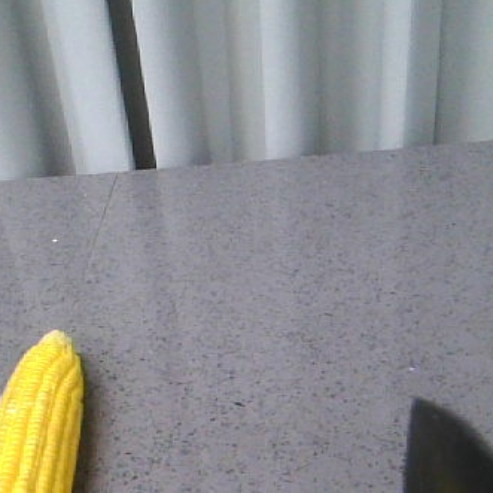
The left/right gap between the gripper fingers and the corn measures 3 inches left.
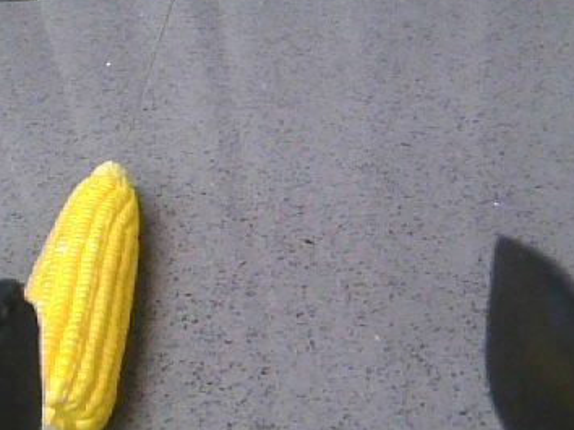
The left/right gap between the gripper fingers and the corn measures 3 inches left.
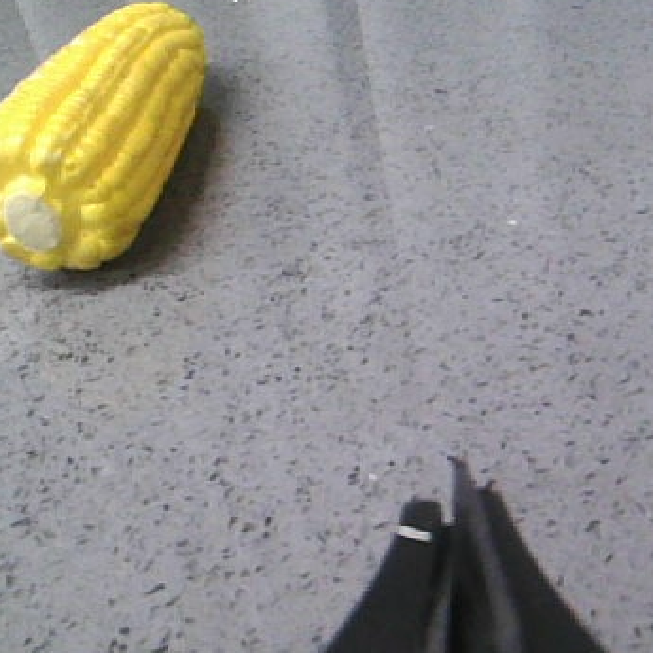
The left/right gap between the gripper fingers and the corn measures 4 inches left.
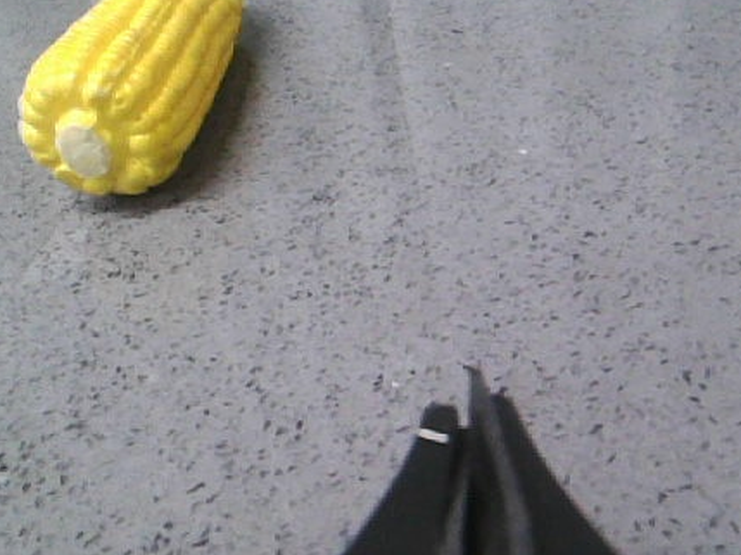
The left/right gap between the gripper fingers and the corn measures 4 inches left.
